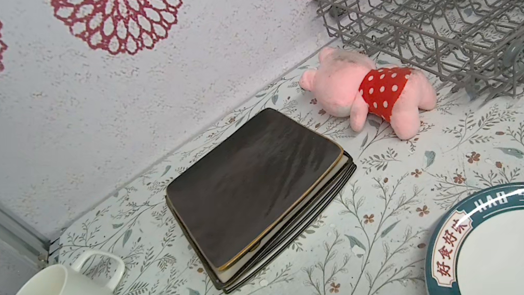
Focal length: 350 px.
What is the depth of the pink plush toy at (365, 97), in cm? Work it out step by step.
True size ≈ 9.1 cm
Edge pixels: (356, 130), (375, 66)
Size in the image = √((375 − 356)² + (130 − 66)²) = 67 px
Distance from the camera = focal length × true size / size in the image = 350 × 9.1 / 67 = 47.5 cm
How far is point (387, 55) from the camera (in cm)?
65.1
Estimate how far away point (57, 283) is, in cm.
42.9
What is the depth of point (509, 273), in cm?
31.0
